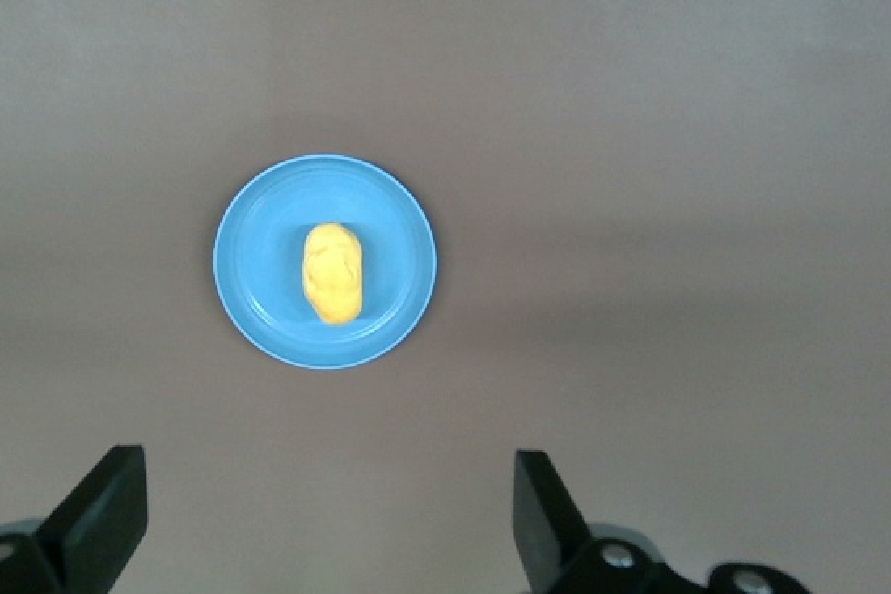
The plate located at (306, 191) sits 42 cm from the gripper's fingertips.
